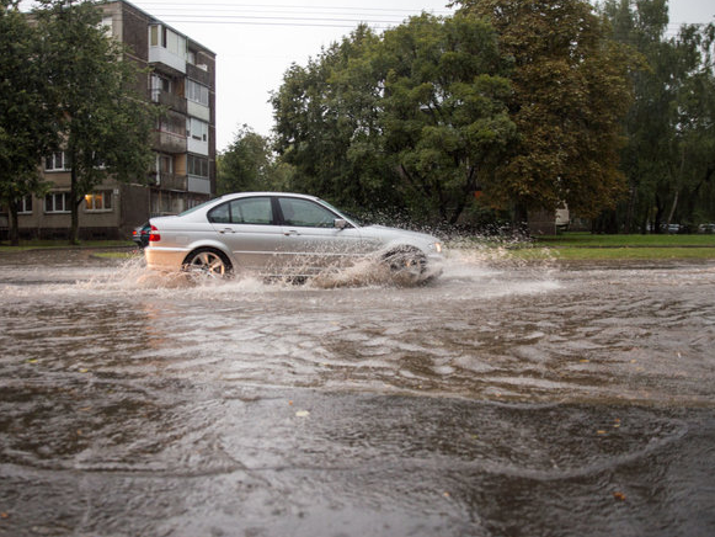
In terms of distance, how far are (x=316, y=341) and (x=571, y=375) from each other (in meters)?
2.27

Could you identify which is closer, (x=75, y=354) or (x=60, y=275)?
(x=75, y=354)

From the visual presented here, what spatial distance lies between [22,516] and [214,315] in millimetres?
4975

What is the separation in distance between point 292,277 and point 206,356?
5.43m

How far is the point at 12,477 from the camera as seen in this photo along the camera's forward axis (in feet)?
9.04

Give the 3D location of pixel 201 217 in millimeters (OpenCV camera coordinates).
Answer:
(-2588, -845, 10376)

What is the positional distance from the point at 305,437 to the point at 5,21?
36007mm

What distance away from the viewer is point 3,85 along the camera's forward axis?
31421 millimetres

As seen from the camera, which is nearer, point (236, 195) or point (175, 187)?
point (236, 195)

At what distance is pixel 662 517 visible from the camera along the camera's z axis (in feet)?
8.03

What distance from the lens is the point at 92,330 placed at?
21.3 ft

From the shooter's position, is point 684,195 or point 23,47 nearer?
point 23,47

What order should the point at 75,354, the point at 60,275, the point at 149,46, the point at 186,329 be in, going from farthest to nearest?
the point at 149,46, the point at 60,275, the point at 186,329, the point at 75,354

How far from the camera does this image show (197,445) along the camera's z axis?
123 inches

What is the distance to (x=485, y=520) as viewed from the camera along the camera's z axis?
2422mm

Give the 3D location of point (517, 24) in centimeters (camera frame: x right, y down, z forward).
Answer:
(825, -1260, 3248)

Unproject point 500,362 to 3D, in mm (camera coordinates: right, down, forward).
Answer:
(1137, 750, 5014)

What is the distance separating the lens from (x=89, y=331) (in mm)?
6413

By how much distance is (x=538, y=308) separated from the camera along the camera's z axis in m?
8.27

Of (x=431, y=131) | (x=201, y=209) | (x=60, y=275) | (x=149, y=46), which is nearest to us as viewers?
(x=201, y=209)

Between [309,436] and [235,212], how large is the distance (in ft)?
25.2

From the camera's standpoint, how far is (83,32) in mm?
33714

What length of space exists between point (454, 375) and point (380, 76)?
31.6m
